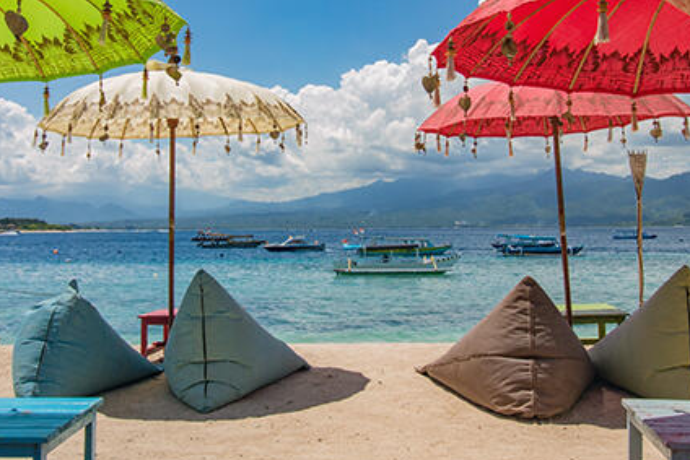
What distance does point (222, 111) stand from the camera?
6088 millimetres

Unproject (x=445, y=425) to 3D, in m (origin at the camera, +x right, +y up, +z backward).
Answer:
(0.77, -1.49, -4.95)

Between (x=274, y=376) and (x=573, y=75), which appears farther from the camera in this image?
(x=274, y=376)

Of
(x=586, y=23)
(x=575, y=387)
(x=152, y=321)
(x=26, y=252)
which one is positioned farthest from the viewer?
(x=26, y=252)

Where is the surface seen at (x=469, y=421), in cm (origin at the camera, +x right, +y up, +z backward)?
(97, -147, -498)

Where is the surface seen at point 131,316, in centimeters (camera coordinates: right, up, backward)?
(-736, -292, -2210)

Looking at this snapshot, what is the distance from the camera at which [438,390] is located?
18.6 feet

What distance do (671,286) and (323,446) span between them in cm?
302

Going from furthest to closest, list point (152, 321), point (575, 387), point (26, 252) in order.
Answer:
1. point (26, 252)
2. point (152, 321)
3. point (575, 387)

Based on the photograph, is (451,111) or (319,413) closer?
(319,413)

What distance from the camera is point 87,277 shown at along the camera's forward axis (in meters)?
39.9

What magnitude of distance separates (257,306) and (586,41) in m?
20.7

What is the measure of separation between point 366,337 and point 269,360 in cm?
1030

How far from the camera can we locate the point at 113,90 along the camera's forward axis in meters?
6.37

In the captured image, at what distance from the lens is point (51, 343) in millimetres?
5507

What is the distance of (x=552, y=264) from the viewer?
44373mm

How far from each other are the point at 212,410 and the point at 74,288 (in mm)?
1823

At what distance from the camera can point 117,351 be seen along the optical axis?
5.95 metres

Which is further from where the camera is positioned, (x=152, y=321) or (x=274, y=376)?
(x=152, y=321)

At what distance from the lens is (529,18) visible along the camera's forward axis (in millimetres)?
4125

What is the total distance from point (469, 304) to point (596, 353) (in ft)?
55.4

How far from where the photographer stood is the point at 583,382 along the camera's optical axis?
5.16 metres

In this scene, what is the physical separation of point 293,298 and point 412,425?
21072 millimetres
